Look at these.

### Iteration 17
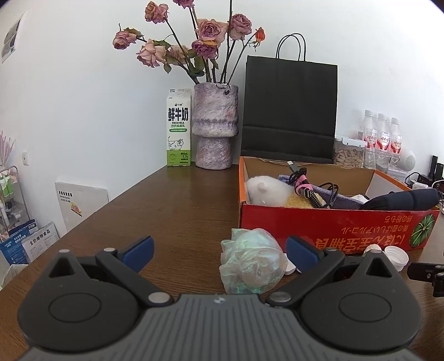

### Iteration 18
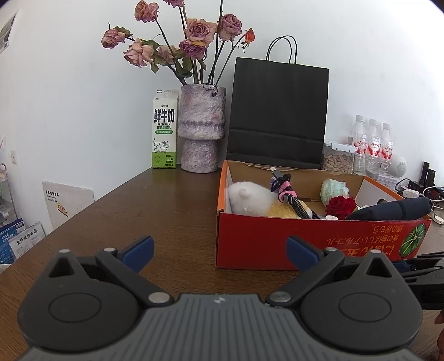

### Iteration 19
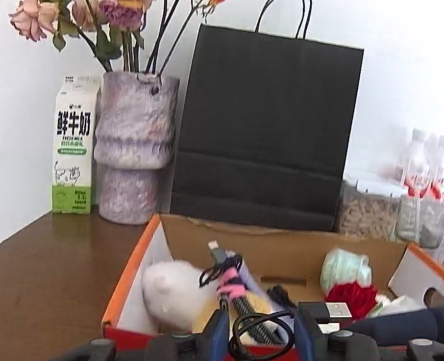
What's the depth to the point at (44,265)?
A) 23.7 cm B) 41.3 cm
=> B
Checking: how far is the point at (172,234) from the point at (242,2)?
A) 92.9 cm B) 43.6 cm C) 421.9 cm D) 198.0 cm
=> B
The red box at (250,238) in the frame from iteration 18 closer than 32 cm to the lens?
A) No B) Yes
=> B
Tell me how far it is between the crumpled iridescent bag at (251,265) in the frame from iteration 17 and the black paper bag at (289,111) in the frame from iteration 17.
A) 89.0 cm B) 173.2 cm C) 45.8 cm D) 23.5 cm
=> C
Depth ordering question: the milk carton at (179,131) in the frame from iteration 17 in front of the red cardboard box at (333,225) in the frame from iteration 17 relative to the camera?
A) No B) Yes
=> A
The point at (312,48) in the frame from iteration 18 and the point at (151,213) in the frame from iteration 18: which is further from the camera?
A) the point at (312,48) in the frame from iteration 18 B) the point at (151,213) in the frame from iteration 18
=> A
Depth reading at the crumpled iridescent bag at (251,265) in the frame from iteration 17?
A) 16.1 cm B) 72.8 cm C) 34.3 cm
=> A
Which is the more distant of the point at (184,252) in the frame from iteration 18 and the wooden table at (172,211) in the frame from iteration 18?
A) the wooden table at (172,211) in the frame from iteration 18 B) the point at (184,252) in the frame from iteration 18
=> A
